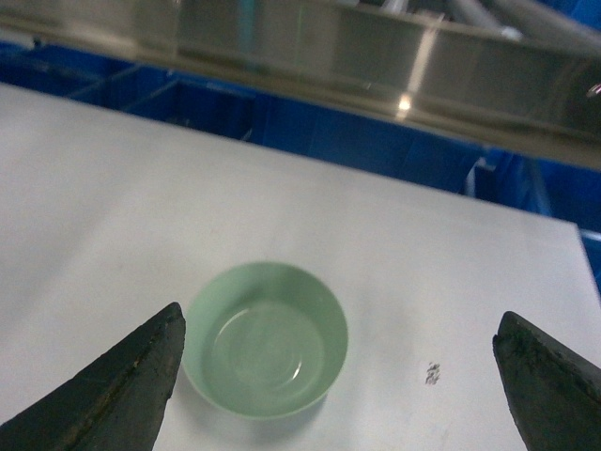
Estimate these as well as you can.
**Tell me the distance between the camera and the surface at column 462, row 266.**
0.402 m

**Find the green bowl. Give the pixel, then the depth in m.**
column 265, row 339, 0.318 m

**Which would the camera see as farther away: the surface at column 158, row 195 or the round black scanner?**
not visible

